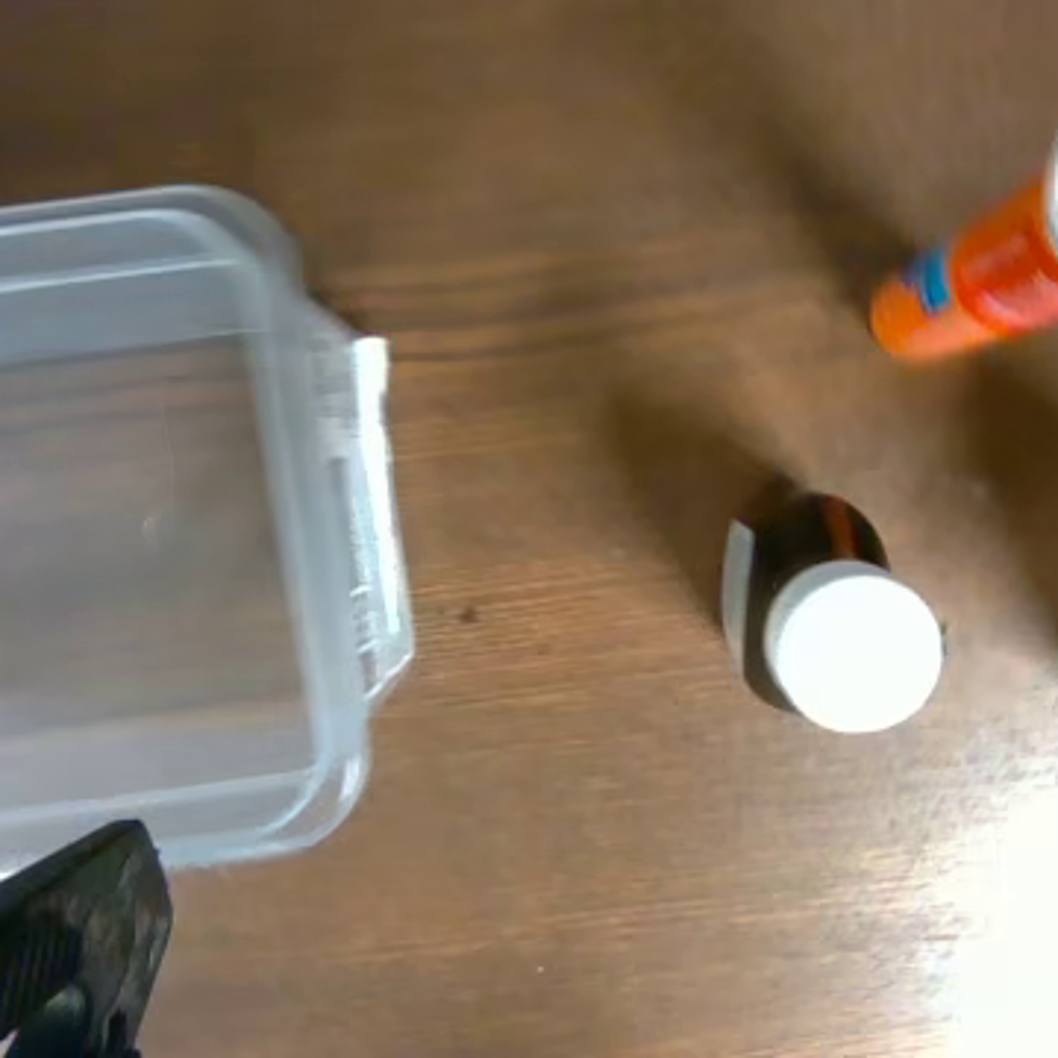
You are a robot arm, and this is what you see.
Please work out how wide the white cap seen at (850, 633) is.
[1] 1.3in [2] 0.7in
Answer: [1]
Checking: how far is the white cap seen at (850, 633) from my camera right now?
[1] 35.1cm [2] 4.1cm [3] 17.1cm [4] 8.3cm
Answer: [3]
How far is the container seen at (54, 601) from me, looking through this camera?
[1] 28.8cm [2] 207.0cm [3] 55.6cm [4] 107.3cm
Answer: [1]
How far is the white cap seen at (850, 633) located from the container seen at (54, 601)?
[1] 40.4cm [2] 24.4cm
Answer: [2]
